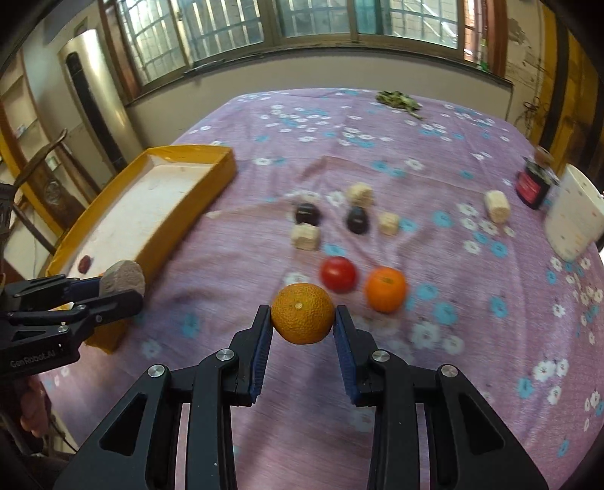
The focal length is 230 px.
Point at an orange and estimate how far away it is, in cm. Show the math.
Location: (302, 315)
Edge pixels: (271, 313), (334, 313)
Apparent size = 334 - 271 = 63 px
True size ≈ 3.0 cm
Distance from the camera = focal length * true size / apparent size = 230 * 3.0 / 63 = 11.0 cm
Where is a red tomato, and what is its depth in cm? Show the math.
Location: (338, 273)
Edge pixels: (338, 256), (338, 293)
Apparent size = 293 - 256 = 37 px
True size ≈ 2.9 cm
Distance from the camera = focal length * true size / apparent size = 230 * 2.9 / 37 = 18.0 cm
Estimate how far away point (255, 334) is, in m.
0.088
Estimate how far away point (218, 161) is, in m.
0.277
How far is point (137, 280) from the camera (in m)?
0.141
